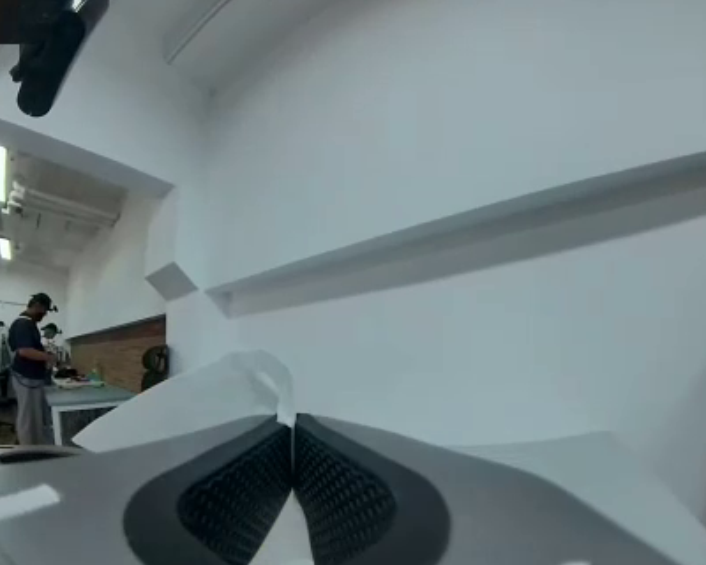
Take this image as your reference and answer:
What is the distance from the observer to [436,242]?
0.953 m

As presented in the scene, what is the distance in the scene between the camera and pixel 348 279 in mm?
1092

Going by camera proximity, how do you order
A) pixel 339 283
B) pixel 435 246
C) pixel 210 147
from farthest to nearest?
pixel 210 147, pixel 339 283, pixel 435 246

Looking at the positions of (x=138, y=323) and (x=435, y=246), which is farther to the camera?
(x=138, y=323)

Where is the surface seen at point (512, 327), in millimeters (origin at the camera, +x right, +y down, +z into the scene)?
(511, 140, 806)

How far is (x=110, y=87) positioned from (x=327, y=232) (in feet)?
5.249

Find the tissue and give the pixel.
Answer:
(175, 408)

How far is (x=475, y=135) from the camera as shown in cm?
78.9

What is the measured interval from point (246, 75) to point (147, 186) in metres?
1.024

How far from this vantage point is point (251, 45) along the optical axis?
4.453ft

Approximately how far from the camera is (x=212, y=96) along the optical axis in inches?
64.41

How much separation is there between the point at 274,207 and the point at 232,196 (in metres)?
0.355

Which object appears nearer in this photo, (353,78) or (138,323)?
(353,78)

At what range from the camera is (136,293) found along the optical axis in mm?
1845

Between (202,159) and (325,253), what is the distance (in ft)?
4.063

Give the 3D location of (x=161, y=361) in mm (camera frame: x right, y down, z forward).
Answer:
(-1116, 474, 1288)

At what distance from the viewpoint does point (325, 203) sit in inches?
39.81

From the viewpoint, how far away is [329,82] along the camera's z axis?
1.106 meters
